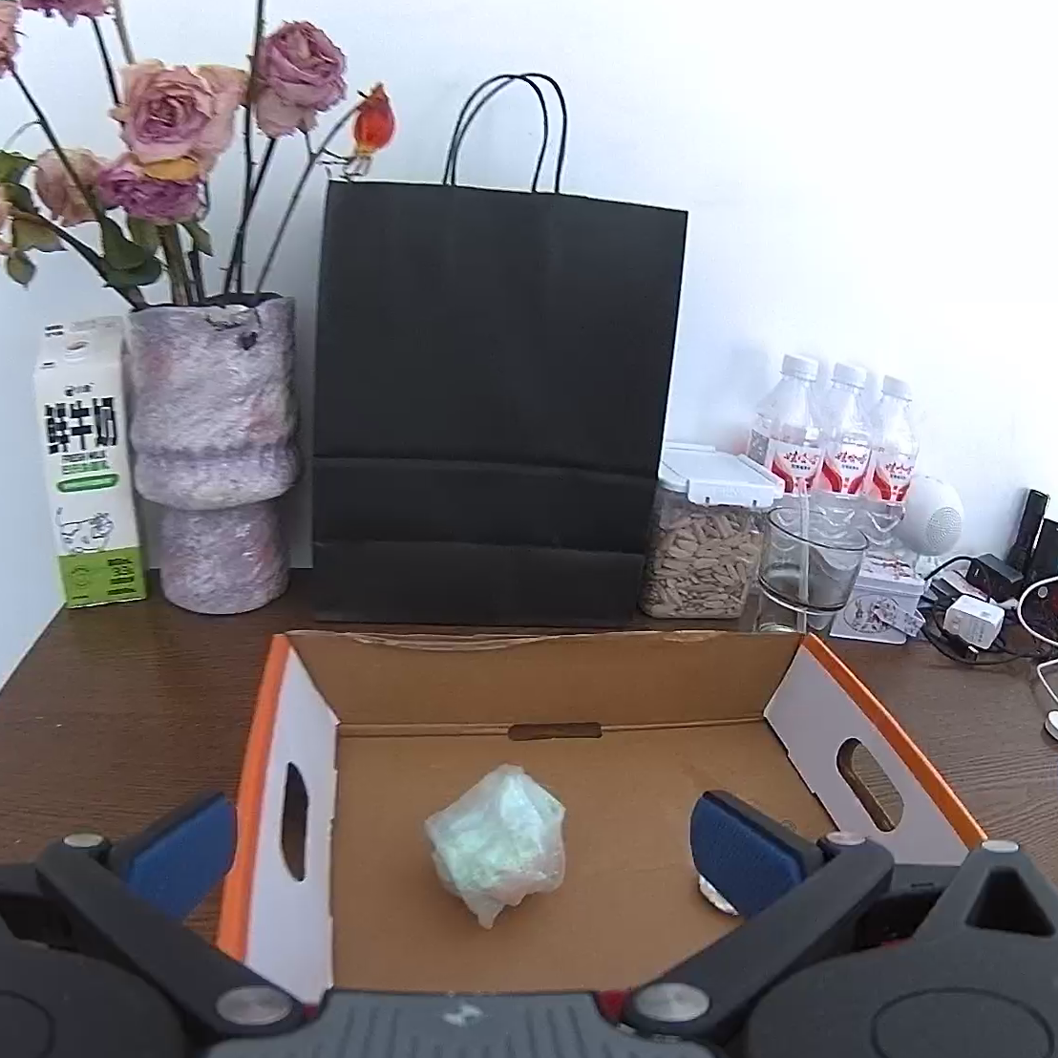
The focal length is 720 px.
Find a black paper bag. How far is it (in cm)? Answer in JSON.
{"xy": [496, 403], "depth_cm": 49.0}
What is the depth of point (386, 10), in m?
0.423
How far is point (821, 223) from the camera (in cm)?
52.9
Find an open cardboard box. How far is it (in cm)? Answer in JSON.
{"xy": [567, 689], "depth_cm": 43.0}
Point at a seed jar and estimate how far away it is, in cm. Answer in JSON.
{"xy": [706, 546], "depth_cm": 55.6}
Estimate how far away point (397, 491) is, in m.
0.516
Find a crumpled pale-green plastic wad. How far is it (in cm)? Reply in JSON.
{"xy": [496, 842], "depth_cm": 29.3}
